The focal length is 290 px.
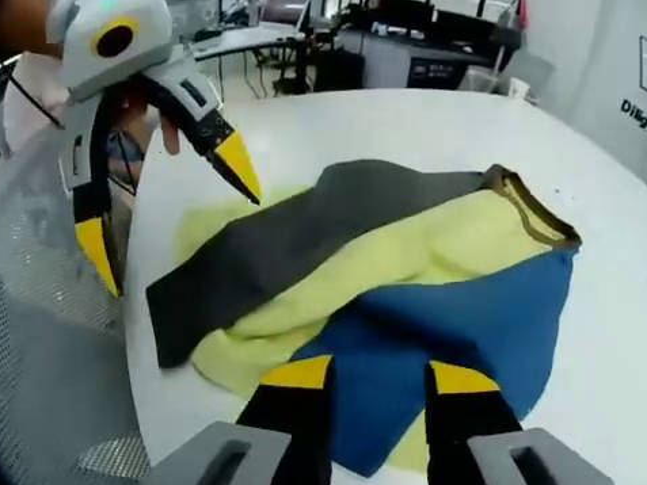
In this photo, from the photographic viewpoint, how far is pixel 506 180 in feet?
1.077

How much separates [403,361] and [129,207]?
351 mm

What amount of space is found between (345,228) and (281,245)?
5.8 centimetres

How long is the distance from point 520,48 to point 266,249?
272.0 cm

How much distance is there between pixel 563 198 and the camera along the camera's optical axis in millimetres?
333

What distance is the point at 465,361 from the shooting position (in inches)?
6.41

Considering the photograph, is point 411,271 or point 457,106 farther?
point 457,106

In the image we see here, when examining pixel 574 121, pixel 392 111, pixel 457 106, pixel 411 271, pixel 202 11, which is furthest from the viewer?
pixel 202 11

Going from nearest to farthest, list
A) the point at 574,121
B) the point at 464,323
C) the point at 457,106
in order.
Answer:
1. the point at 464,323
2. the point at 457,106
3. the point at 574,121

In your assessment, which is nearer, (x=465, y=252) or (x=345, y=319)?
(x=345, y=319)

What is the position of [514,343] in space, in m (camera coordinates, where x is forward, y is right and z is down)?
(0.158, 0.128, 0.073)

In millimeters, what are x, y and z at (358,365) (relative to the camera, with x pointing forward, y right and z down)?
(179, 21, 82)

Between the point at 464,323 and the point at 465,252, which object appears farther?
the point at 465,252

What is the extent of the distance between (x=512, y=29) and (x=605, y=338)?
2649 millimetres

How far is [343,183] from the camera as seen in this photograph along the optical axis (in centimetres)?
29.7

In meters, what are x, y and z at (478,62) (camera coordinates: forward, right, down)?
(1.844, 1.262, -1.555)

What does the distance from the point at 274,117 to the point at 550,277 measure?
48.4cm

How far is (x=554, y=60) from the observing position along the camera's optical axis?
4.576 feet

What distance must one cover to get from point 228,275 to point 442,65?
93.99 inches

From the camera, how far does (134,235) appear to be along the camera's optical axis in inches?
10.61

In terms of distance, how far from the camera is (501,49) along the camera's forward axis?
5.639 ft

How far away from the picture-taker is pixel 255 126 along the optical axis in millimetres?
447

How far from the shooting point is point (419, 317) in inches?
7.07
